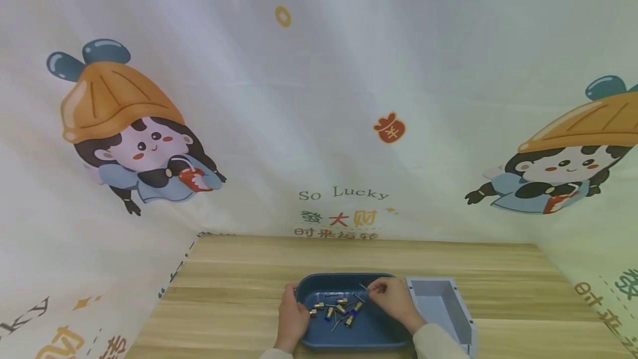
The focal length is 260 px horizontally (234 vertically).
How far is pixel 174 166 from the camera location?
21.93 inches

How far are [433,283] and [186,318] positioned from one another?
56.7 cm

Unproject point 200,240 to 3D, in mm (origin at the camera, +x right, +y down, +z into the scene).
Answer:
(-376, 205, 767)

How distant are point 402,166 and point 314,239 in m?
0.40

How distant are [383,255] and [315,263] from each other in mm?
190

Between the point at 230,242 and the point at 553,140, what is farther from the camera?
the point at 230,242

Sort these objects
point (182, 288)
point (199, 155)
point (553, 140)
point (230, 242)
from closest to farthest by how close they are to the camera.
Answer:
point (553, 140) < point (199, 155) < point (182, 288) < point (230, 242)

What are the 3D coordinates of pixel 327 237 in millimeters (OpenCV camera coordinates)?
(3, 196, 769)

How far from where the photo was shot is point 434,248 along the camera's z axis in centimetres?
74.5

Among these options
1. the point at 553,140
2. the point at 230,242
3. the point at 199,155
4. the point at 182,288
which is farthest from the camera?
the point at 230,242

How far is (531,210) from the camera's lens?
1.990ft

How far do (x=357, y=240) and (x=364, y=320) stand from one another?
252mm

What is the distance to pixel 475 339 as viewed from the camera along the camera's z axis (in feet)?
1.58

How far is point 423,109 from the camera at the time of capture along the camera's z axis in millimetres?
431

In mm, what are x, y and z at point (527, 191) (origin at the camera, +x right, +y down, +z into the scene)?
(435, 32, 557)

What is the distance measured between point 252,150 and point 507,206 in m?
0.60

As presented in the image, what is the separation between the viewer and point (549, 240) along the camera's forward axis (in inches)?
26.48

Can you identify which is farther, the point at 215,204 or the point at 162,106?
the point at 215,204

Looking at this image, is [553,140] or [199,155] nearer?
[553,140]

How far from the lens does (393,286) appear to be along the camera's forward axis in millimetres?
496

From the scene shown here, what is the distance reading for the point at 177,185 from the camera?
59.2cm

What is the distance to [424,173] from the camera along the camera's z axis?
53.7 cm

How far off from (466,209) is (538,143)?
0.786ft
